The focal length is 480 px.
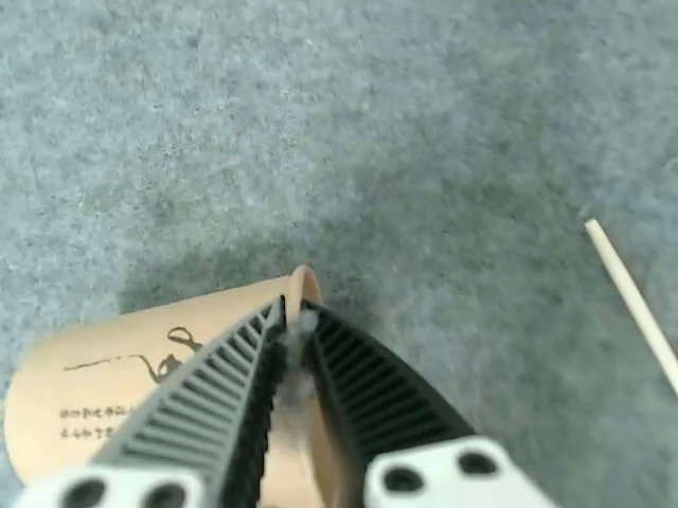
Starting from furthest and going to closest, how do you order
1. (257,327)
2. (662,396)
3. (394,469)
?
1. (662,396)
2. (257,327)
3. (394,469)

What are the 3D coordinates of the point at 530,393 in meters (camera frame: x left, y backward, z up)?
(-0.082, -0.199, -0.058)

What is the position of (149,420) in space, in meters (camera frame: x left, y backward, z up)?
(0.033, -0.088, -0.031)

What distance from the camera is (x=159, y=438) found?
84 mm

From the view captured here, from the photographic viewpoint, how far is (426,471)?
7.4 centimetres

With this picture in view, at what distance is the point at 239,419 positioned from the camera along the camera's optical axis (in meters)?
0.090

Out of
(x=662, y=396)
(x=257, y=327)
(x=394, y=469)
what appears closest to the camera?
(x=394, y=469)

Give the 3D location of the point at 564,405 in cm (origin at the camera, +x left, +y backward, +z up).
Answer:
(-9.6, -19.8, -6.3)

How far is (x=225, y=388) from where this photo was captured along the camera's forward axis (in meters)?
0.097

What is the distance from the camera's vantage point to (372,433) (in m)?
0.086

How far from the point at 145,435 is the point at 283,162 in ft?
0.468

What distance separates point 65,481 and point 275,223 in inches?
5.72

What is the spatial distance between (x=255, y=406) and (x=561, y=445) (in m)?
0.157

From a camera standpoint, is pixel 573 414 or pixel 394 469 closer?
pixel 394 469

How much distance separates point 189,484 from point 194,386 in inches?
1.02

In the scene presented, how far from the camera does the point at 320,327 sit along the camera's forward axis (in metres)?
0.121

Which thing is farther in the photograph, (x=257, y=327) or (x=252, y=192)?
(x=252, y=192)

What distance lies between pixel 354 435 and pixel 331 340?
30 millimetres

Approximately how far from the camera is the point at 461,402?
0.661ft

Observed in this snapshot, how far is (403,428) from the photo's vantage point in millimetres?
87

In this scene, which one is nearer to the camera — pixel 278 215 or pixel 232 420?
pixel 232 420

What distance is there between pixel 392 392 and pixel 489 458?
23mm

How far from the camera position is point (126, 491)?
0.234ft
